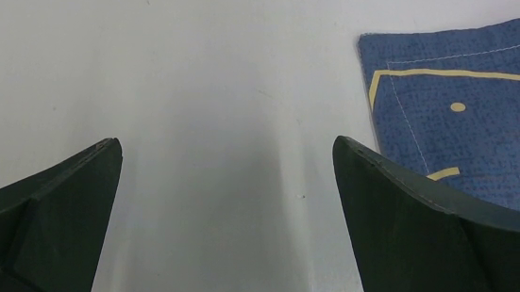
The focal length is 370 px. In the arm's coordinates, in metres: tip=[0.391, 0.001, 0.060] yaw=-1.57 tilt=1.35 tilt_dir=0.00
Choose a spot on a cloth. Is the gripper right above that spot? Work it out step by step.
Cloth: pixel (443, 89)
Where the gripper would land: (225, 176)
Error right in the picture ~ 0.121 m
Error up in the picture ~ 0.048 m
Picture right, in the arm's axes = (cos(yaw), sin(yaw)) = (cos(-1.57), sin(-1.57)) = (0.001, -1.000)
Picture up, in the arm's axes = (-sin(yaw), cos(yaw)) = (1.000, 0.001)
Move = error right * picture right + error up * picture up = 0.121 * (0.001, -1.000) + 0.048 * (1.000, 0.001) = (0.048, -0.121) m
Goal = tip + move = (0.391, 0.001) + (0.048, -0.121) = (0.439, -0.120) m
Distance to move = sqrt(0.048**2 + (-0.121)**2) = 0.130 m
Lined up (within 0.02 m)? 0.130 >= 0.02, so no
